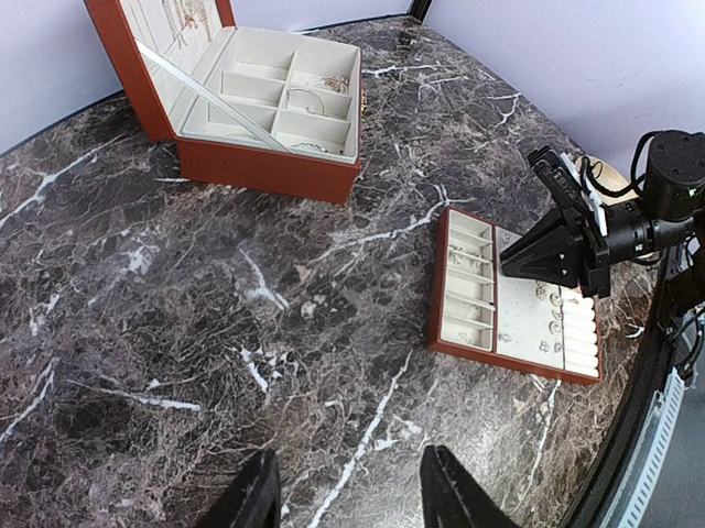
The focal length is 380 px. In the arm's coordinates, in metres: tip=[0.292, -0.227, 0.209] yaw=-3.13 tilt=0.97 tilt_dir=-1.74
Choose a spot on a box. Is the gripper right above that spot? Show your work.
Box: pixel (524, 325)
Where the gripper would land: (285, 464)
Error right in the picture ≈ 0.225 m
Error up in the picture ≈ 0.119 m
Picture right, in the arm's axes = (cos(yaw), sin(yaw)) = (cos(-3.13), sin(-3.13)) = (-1.000, -0.012)
Picture up, in the arm's axes = (-sin(yaw), cos(yaw)) = (0.012, -1.000)
Move = error right × picture right + error up × picture up = 0.225 × (-1.000, -0.012) + 0.119 × (0.012, -1.000) = (-0.224, -0.122) m
Goal = tip + move = (0.292, -0.227) + (-0.224, -0.122) = (0.068, -0.349) m
Distance to move = √((-0.224)² + (-0.122)²) = 0.255 m
Lined up (within 0.02 m)? 0.255 ≥ 0.02, so no
